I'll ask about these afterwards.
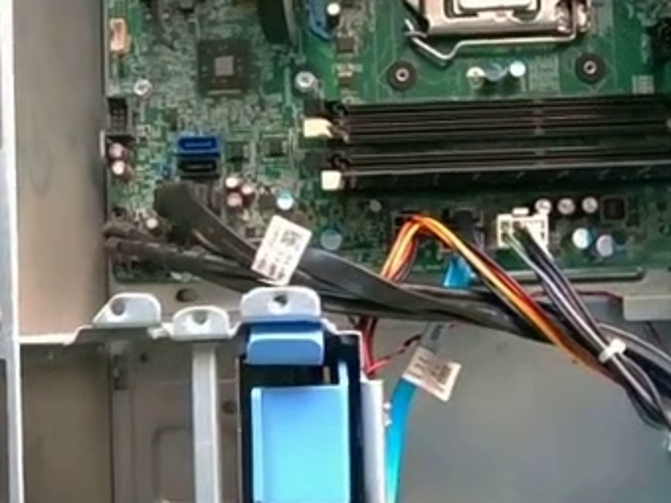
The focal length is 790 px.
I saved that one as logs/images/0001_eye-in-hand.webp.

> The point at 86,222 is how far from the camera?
~28.7 centimeters.
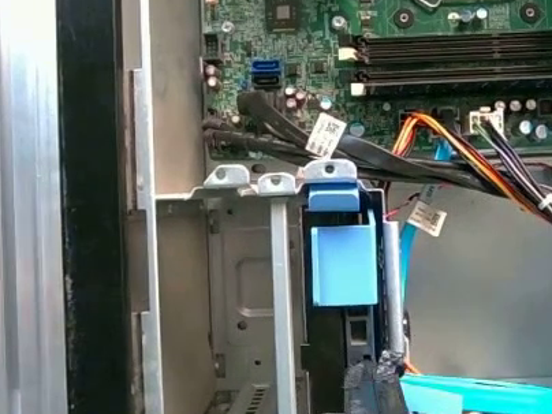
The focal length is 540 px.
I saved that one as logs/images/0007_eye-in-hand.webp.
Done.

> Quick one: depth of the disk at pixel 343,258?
~17.7 centimeters.
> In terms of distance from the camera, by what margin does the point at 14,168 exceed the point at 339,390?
~17.7 centimeters.
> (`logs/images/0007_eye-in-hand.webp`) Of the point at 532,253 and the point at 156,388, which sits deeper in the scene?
The point at 532,253.
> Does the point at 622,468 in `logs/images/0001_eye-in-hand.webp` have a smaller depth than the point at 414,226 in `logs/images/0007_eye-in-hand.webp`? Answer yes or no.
No.
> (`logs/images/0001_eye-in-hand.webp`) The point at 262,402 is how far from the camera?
~16.9 centimeters.
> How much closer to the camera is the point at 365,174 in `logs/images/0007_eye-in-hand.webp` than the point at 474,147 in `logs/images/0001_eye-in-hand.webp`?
5.2 centimeters.
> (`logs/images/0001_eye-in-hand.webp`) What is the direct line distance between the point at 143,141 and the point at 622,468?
~23.9 centimeters.
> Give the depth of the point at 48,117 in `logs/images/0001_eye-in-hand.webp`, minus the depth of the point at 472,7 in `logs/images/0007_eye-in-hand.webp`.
-4.6 centimeters.
